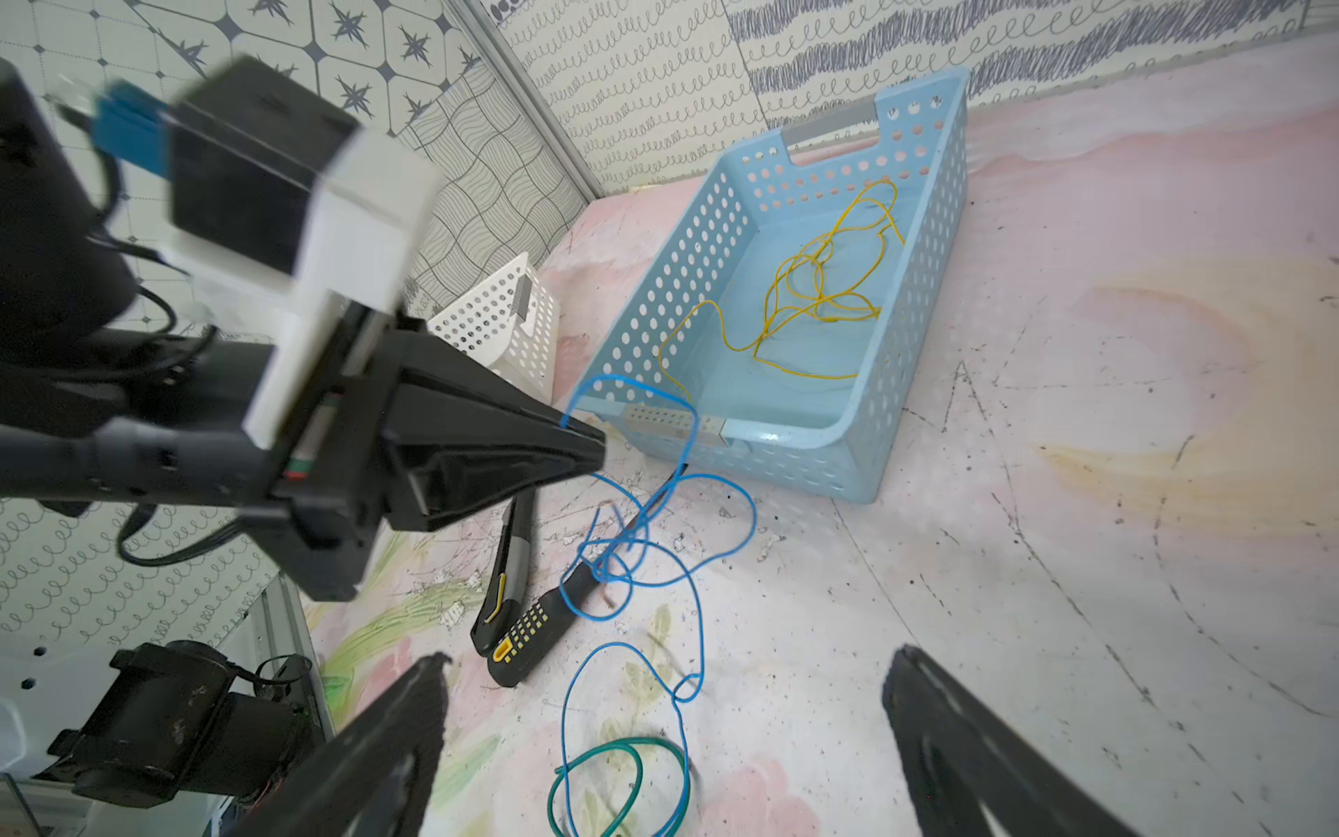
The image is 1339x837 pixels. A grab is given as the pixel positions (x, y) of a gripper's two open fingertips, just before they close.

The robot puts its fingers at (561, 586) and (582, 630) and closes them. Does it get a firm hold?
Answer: Yes

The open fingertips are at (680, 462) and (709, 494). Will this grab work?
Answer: No

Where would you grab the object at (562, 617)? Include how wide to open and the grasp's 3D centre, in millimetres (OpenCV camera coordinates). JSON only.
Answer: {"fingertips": [[552, 692], [553, 578]], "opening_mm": 77, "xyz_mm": [-78, 145, 331]}

